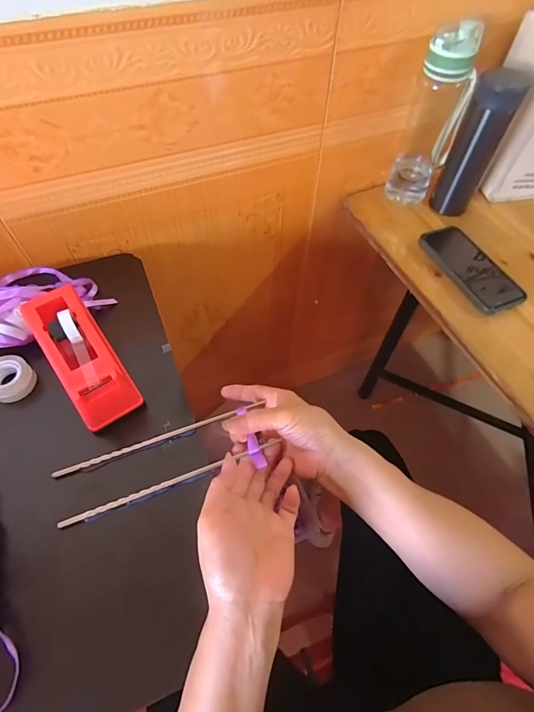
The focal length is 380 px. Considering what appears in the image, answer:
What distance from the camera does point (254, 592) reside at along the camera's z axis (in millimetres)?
277

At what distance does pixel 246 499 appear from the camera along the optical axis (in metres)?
0.359

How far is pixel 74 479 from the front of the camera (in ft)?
1.225

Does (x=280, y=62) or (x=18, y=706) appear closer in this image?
(x=18, y=706)

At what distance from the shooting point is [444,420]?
4.088 feet

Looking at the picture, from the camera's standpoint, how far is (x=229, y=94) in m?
0.463

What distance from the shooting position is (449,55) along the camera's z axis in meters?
0.474

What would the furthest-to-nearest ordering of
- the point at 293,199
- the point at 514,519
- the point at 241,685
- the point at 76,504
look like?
the point at 514,519 > the point at 293,199 > the point at 76,504 > the point at 241,685

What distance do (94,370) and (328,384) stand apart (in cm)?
96.1

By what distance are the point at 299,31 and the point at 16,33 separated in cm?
29.9

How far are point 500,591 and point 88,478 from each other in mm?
388

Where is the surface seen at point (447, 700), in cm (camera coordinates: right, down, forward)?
(13.7, 26.1, 28.6)

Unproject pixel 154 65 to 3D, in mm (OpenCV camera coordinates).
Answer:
(-122, -316, 408)

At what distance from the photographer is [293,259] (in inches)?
29.69

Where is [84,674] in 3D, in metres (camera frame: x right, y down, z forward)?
(-0.147, 0.257, 0.303)

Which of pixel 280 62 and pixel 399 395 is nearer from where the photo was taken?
pixel 280 62

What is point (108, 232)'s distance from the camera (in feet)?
1.788

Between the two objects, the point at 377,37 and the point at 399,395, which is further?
the point at 399,395

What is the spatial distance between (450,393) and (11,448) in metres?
1.339

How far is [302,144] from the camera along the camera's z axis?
0.563 m

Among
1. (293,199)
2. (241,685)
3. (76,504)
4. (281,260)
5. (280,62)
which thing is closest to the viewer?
(241,685)

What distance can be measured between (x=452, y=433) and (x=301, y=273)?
32.16 inches

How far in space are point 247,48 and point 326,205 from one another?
28.9cm
